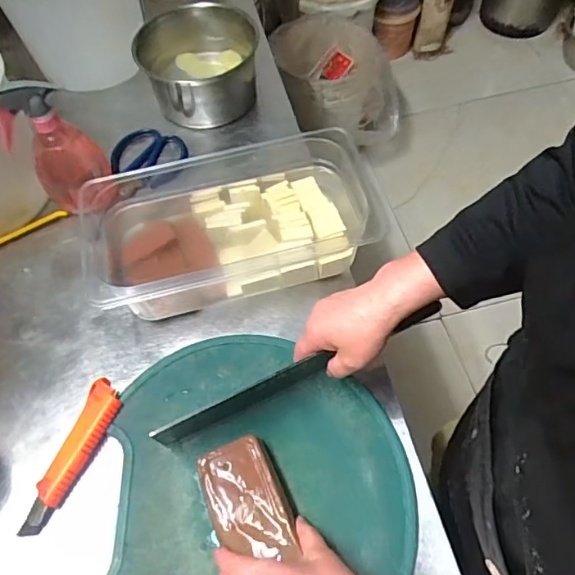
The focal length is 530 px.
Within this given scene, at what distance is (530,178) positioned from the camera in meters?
0.404

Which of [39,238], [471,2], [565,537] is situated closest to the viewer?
[565,537]

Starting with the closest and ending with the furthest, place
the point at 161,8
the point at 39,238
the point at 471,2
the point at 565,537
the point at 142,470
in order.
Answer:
the point at 565,537 → the point at 142,470 → the point at 39,238 → the point at 161,8 → the point at 471,2

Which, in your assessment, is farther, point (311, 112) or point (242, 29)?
point (311, 112)

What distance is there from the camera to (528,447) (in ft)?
0.937

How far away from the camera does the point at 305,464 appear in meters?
0.511

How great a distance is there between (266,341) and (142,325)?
0.148m

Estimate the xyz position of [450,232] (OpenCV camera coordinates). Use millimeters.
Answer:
(134, -46, 434)

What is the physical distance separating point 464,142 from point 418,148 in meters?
0.177

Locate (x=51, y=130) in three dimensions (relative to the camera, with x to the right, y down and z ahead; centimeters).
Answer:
(-27.7, -18.4, 61.6)

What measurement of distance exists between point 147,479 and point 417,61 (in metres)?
1.887

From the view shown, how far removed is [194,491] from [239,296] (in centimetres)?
21.5

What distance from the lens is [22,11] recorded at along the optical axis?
69.9cm

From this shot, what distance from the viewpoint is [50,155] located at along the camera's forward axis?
0.637 metres

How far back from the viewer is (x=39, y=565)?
50.4 centimetres

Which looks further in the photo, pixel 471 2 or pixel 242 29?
pixel 471 2

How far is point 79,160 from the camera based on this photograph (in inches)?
26.17

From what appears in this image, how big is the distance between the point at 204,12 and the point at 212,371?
0.533m

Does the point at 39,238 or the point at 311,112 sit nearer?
the point at 39,238

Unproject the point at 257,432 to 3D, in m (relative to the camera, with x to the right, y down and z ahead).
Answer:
(-0.030, 0.145, 0.525)

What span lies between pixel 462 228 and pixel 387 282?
7.4cm

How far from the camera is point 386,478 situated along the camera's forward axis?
1.645 feet

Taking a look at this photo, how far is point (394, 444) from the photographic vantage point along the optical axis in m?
0.521
